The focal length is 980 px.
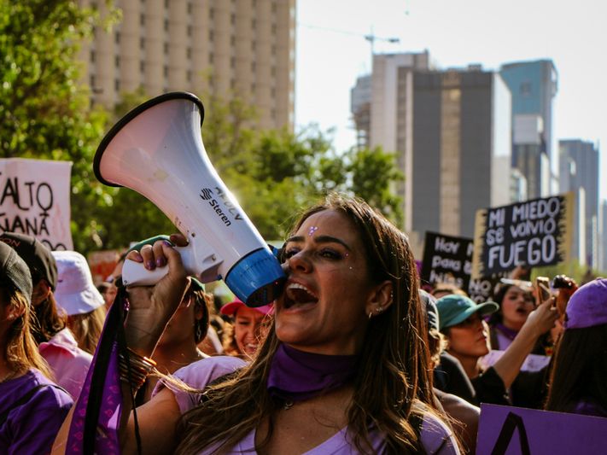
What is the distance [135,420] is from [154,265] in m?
0.38

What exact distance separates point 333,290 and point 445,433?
0.45 metres

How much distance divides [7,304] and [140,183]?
2.91 ft

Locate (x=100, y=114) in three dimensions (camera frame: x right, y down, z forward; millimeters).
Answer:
(-3516, -1950, 16920)

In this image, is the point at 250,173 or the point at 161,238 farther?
the point at 250,173

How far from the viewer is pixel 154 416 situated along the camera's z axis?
2.47 meters

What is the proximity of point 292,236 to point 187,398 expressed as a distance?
0.50m

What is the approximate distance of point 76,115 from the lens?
1529cm

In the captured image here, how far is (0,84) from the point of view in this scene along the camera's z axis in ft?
40.3

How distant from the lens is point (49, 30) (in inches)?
567

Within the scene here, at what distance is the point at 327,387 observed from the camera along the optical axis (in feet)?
8.11

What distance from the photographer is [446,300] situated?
16.9 feet

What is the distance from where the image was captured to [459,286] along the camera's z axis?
9.33m

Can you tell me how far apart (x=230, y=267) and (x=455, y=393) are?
2.21 meters

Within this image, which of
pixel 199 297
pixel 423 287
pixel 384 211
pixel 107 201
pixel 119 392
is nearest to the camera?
pixel 119 392

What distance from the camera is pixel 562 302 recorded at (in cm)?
443

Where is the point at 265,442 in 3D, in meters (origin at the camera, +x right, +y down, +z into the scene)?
(-0.09, 0.53, 2.40)

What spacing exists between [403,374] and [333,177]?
141 feet

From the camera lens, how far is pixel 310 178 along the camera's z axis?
47030mm

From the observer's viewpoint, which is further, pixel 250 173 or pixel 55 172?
pixel 250 173

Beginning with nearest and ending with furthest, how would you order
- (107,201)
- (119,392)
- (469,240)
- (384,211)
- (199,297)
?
1. (119,392)
2. (199,297)
3. (469,240)
4. (107,201)
5. (384,211)

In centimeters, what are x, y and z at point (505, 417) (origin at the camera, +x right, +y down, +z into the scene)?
(57, 53, 274)

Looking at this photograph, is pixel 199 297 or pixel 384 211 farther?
pixel 384 211
